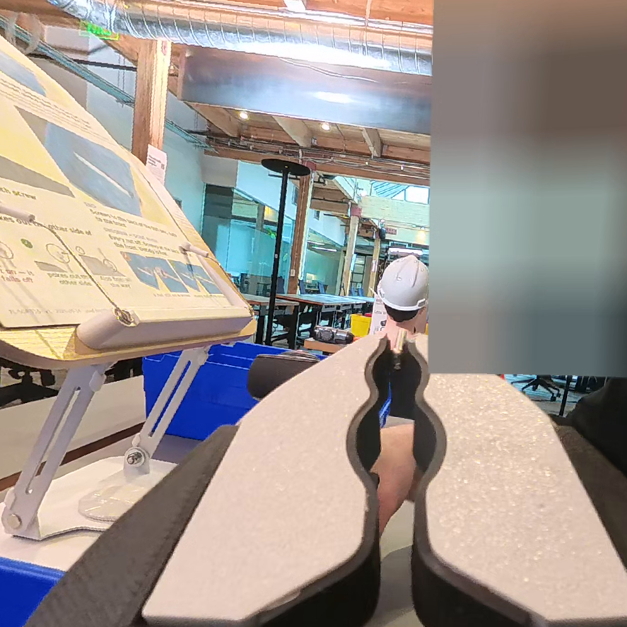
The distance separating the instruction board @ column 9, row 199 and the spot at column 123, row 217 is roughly 5 inches.
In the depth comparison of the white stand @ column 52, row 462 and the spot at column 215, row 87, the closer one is the white stand @ column 52, row 462.
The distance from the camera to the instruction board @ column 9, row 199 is 14 inches.
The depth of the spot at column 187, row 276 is 20 inches.
